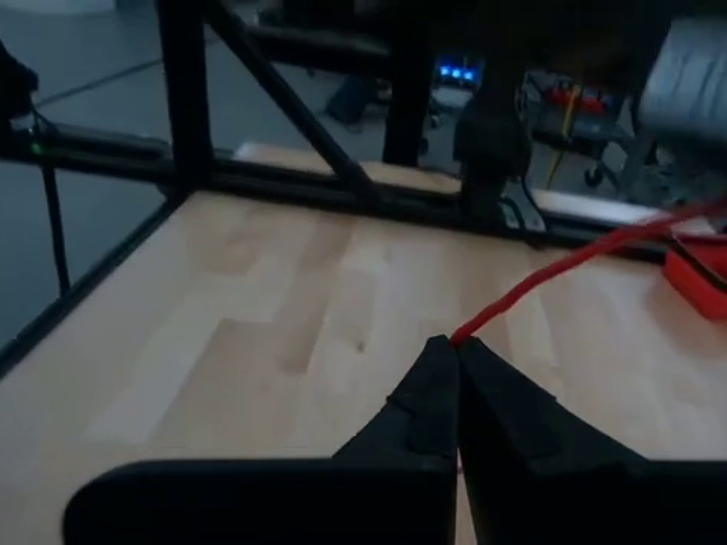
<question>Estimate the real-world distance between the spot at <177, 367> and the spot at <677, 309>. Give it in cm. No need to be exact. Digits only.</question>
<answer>51</answer>
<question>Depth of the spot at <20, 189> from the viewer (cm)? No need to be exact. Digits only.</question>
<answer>219</answer>
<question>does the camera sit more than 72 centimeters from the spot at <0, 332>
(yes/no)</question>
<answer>Yes</answer>
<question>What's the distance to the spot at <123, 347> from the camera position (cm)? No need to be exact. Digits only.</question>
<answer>40</answer>
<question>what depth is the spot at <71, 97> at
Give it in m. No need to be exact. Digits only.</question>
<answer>3.27</answer>
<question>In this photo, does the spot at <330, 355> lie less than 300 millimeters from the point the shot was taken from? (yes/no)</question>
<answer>No</answer>
